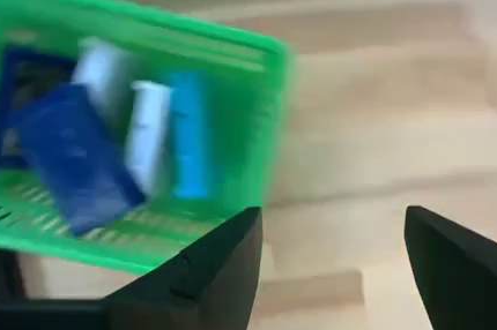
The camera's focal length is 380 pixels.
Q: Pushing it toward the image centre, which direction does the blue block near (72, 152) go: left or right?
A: Right
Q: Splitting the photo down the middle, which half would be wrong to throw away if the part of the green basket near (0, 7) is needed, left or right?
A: Left
